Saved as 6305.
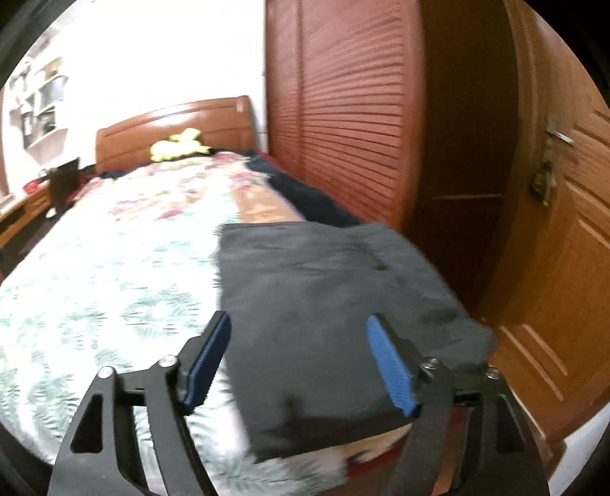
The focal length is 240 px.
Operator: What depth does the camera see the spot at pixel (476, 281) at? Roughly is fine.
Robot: Approx. 73cm
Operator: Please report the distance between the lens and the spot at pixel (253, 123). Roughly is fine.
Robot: Approx. 184cm
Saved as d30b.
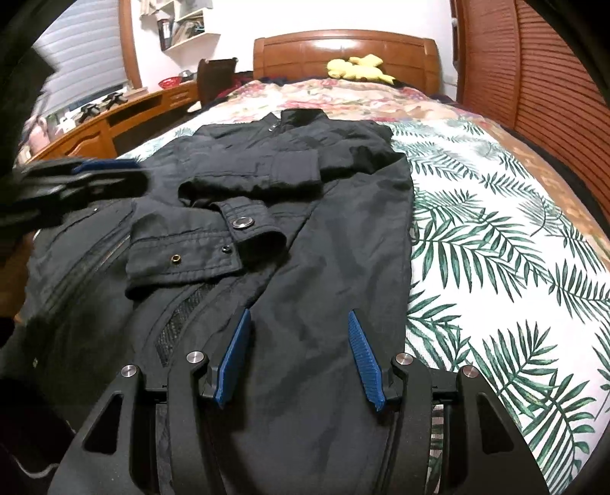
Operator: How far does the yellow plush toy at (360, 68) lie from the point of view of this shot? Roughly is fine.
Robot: Approx. 119cm
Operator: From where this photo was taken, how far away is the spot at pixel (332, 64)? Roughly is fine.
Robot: Approx. 122cm
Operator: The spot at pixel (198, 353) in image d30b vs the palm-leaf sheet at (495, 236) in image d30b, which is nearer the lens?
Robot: The spot at pixel (198, 353) in image d30b
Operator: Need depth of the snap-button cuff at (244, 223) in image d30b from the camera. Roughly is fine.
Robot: Approx. 17cm
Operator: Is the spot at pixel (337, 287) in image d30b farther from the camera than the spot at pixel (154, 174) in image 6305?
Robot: No
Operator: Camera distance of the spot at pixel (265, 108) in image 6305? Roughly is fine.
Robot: Approx. 150cm
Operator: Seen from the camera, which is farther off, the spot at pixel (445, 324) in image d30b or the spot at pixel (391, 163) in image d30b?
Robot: The spot at pixel (391, 163) in image d30b
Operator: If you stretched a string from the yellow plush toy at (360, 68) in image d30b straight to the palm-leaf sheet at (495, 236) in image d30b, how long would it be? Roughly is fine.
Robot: Approx. 162cm
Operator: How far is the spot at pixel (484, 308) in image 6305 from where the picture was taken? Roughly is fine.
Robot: Approx. 73cm
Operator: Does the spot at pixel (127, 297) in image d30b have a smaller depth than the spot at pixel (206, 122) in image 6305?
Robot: Yes
